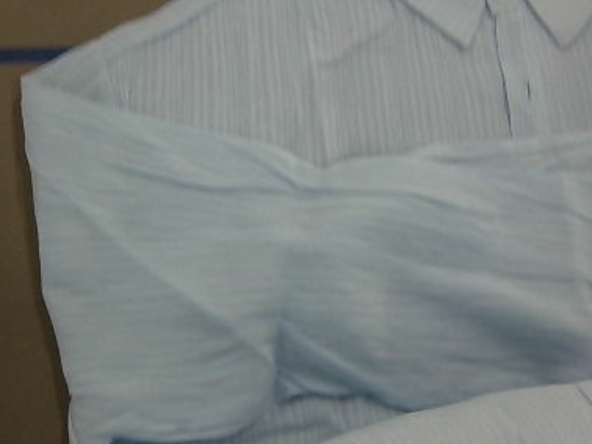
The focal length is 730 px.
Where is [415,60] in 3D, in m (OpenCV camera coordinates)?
(0.073, -0.099, 0.447)

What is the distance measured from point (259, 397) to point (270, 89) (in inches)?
6.84

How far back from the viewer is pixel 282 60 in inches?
16.97

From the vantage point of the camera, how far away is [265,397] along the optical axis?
1.259 feet

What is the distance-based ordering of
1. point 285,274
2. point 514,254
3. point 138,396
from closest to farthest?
point 138,396 → point 285,274 → point 514,254

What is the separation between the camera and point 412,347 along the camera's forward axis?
15.87 inches

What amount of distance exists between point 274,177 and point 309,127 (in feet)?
0.12

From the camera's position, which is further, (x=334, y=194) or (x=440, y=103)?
(x=440, y=103)

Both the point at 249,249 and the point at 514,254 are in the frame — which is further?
the point at 514,254

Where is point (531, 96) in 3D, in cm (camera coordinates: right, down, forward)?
(14.2, -7.7, 45.3)

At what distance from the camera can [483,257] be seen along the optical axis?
0.42m

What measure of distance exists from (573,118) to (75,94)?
297 millimetres

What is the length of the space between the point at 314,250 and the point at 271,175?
0.05 meters

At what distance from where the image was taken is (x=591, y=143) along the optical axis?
453mm

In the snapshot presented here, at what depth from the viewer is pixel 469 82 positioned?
0.45 m

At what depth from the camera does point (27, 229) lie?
1.266 ft

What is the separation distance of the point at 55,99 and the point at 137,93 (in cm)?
4.6

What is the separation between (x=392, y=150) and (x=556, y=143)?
0.10 metres

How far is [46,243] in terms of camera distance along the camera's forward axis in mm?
382

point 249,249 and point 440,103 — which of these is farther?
point 440,103

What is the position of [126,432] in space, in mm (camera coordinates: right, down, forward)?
(-86, 106, 367)

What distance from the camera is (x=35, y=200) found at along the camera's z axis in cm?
38.6

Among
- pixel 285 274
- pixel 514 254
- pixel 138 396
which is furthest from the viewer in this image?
pixel 514 254
